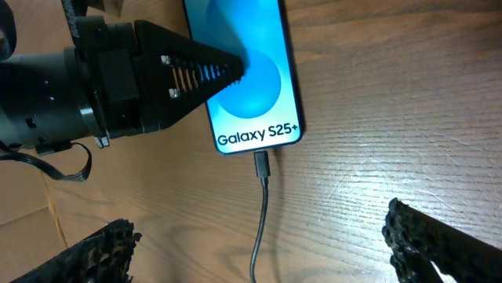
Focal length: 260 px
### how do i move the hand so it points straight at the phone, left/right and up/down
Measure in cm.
left: 0.8 cm / up: 7.0 cm

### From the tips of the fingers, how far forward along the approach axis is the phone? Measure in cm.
15.3 cm

